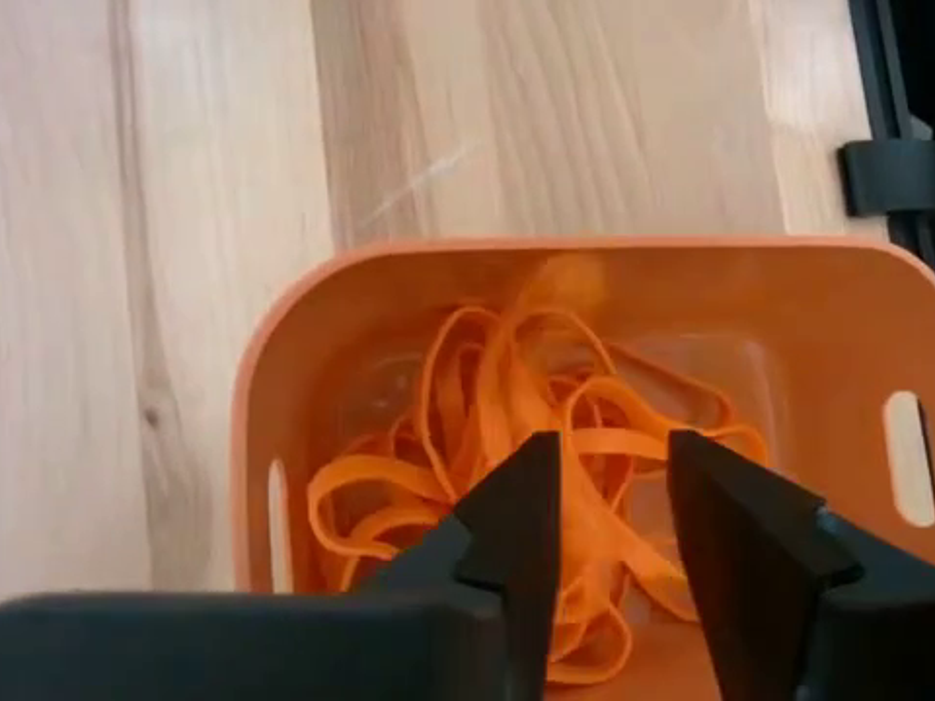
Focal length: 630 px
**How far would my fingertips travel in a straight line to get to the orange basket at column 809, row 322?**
about 8.9 cm

